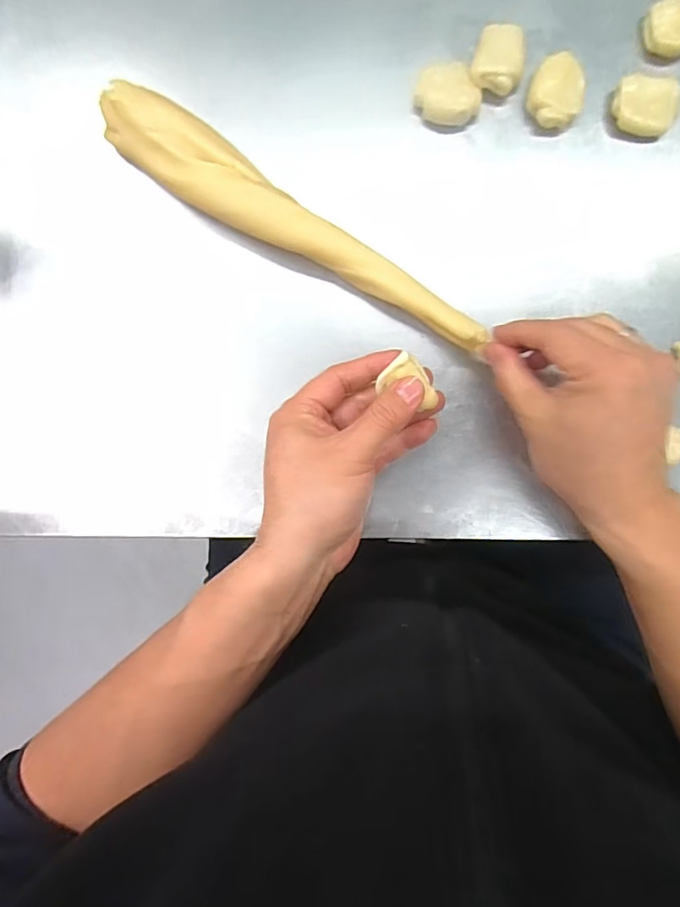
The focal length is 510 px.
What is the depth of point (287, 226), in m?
0.337
